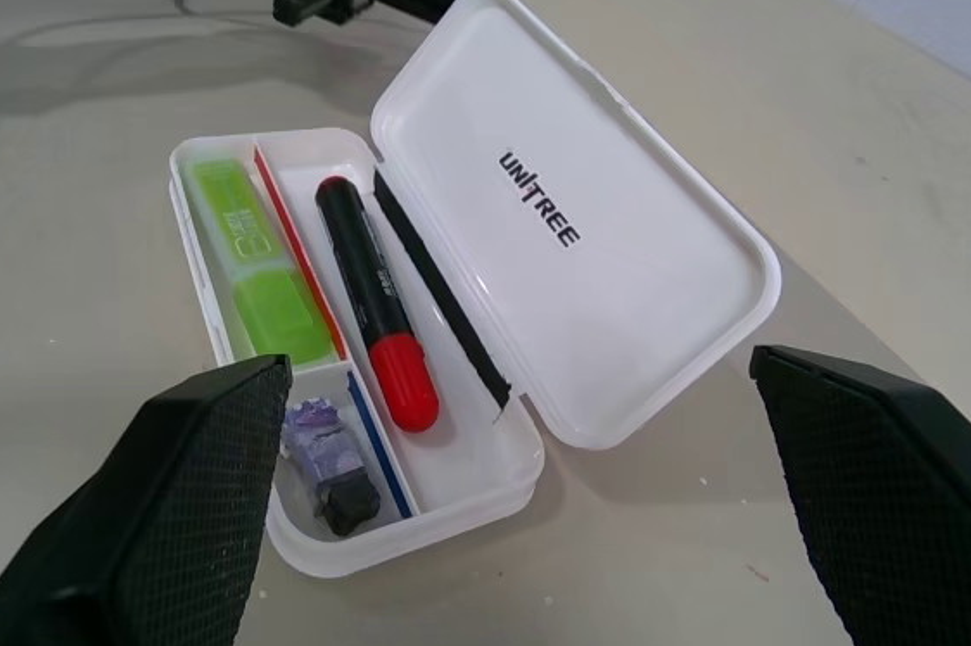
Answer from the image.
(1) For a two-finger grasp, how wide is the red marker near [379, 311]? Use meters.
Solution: 0.018 m
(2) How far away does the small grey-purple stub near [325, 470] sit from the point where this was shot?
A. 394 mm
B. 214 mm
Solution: B
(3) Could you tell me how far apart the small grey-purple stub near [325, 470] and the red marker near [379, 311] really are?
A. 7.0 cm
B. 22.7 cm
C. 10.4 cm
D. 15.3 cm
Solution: A
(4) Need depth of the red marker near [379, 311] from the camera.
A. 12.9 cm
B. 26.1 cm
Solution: B
